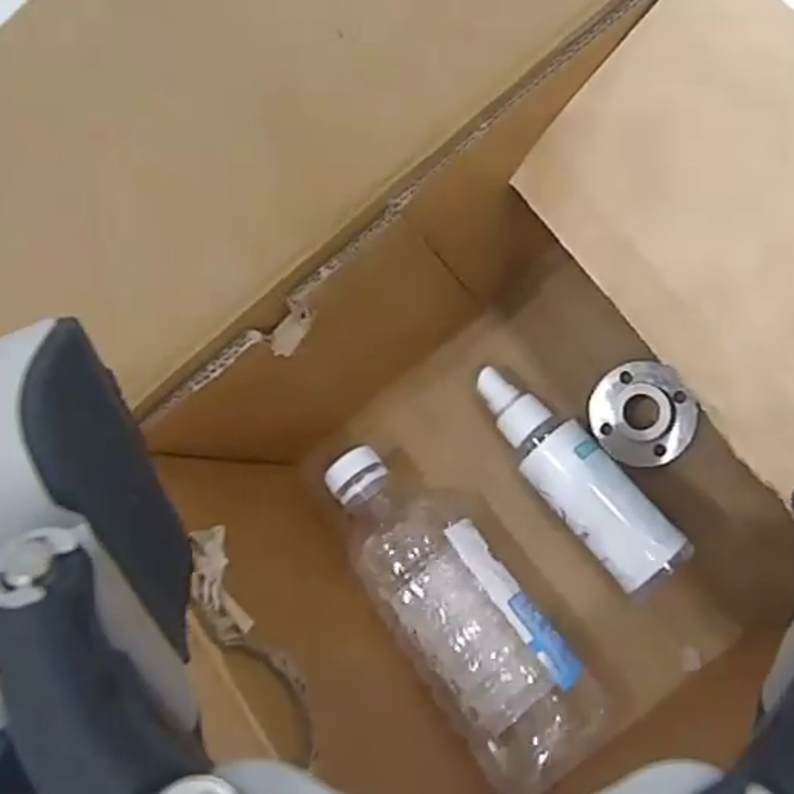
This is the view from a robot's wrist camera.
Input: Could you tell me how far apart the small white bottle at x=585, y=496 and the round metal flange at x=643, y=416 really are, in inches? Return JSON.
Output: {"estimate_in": 2.1}
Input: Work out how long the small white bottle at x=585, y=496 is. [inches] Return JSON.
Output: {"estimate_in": 5.4}
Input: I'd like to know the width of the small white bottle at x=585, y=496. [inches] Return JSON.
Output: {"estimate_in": 1.5}
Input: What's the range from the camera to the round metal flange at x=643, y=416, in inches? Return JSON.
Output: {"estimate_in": 15.0}
